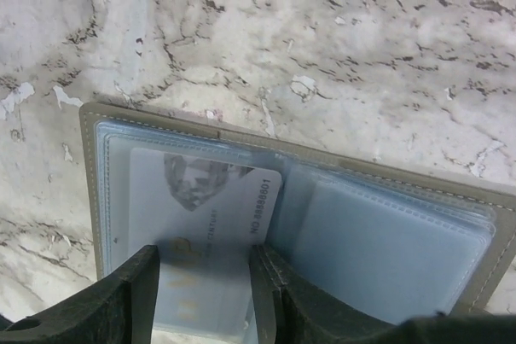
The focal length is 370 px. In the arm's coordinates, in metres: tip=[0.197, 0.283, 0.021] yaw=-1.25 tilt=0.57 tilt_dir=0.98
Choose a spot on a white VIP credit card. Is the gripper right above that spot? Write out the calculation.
White VIP credit card: pixel (200, 200)
Going straight down, the gripper lands at: (206, 251)
Offset right in the picture ≈ -0.001 m
Offset up in the picture ≈ 0.023 m
Picture right, in the arm's axes = (cos(yaw), sin(yaw)) = (cos(-1.25), sin(-1.25)) = (0.315, -0.949)
Picture up, in the arm's axes = (-sin(yaw), cos(yaw)) = (0.949, 0.315)
Move = offset right × picture right + offset up × picture up = -0.001 × (0.315, -0.949) + 0.023 × (0.949, 0.315) = (0.022, 0.008) m
Goal = tip + move = (0.197, 0.283) + (0.022, 0.008) = (0.219, 0.291) m
Length of the move = √(0.022² + 0.008²) = 0.023 m
Lined up (within 0.02 m)? 0.023 ≥ 0.02, so no
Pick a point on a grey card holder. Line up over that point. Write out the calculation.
Grey card holder: pixel (402, 238)
Going straight down, the gripper lands at: (206, 251)
Offset right in the picture ≈ 0.069 m
Offset up in the picture ≈ 0.020 m
Picture right, in the arm's axes = (cos(yaw), sin(yaw)) = (cos(-1.25), sin(-1.25)) = (0.315, -0.949)
Picture up, in the arm's axes = (-sin(yaw), cos(yaw)) = (0.949, 0.315)
Move = offset right × picture right + offset up × picture up = 0.069 × (0.315, -0.949) + 0.020 × (0.949, 0.315) = (0.041, -0.059) m
Goal = tip + move = (0.197, 0.283) + (0.041, -0.059) = (0.238, 0.224) m
Length of the move = √(0.041² + (-0.059)²) = 0.072 m
Lined up already (within 0.02 m)? 0.072 ≥ 0.02, so no
